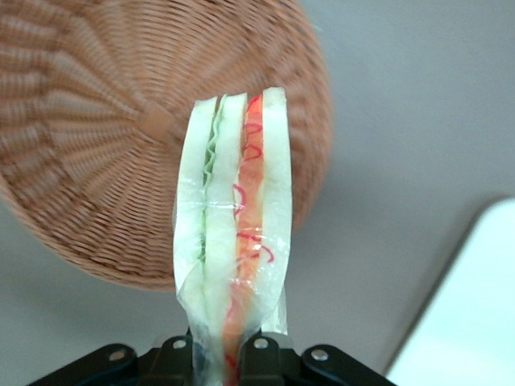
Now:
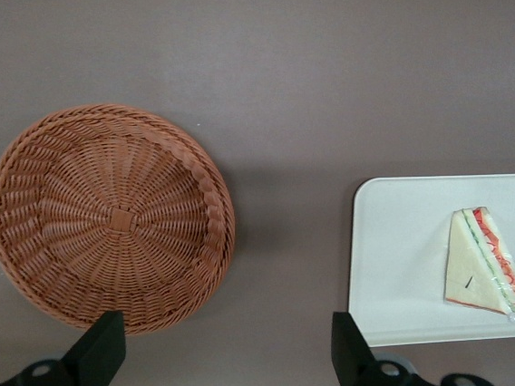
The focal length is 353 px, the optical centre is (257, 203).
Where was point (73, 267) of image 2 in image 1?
[71, 164]
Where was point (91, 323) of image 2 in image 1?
[65, 247]
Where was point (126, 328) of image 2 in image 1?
[107, 270]
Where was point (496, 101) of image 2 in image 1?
out of view
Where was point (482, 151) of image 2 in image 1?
out of view
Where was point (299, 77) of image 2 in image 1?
[494, 9]
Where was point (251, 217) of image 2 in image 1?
[331, 188]
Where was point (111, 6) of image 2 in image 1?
out of view
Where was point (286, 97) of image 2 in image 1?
[458, 33]
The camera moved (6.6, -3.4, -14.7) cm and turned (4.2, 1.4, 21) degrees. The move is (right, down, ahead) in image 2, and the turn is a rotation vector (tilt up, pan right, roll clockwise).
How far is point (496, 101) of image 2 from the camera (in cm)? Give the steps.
Match in image 1: out of view, so can't triangulate
Estimated depth ≈ 47.4 cm
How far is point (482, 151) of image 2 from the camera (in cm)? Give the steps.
Match in image 1: out of view, so can't triangulate
Estimated depth ≈ 48.9 cm
